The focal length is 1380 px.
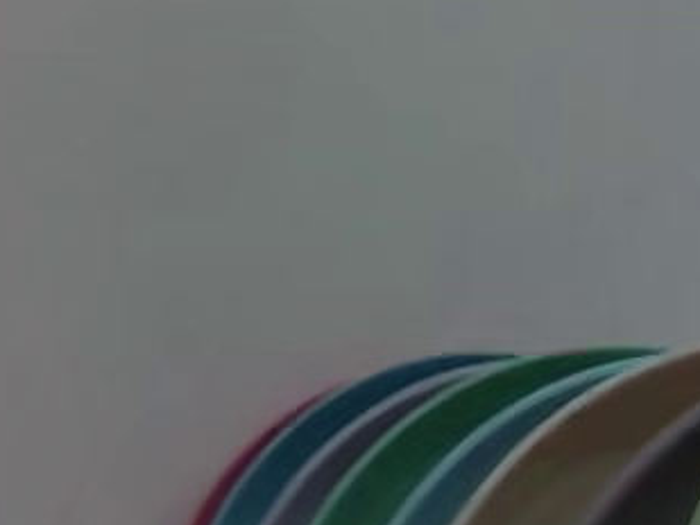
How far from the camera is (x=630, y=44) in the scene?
45.9 cm

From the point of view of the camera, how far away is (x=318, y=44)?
1.469ft

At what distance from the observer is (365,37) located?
451mm

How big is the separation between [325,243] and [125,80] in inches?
3.27

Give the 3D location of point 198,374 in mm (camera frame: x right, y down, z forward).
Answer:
(-48, 35, 437)

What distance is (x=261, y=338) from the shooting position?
1.447 feet

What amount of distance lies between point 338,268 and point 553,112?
0.292 ft

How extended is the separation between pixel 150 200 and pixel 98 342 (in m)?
0.05

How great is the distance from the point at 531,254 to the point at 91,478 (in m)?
0.16

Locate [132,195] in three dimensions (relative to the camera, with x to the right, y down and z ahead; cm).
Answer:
(-6.9, -2.1, 43.7)

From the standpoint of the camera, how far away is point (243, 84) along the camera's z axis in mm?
443

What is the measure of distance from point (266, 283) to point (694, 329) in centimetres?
13.9

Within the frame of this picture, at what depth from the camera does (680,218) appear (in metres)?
0.46

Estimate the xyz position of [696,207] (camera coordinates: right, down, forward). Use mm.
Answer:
(112, -18, 456)

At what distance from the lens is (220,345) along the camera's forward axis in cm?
43.9

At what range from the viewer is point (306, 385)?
441mm

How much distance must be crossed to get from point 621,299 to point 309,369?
4.12 inches

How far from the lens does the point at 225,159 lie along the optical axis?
44.3cm
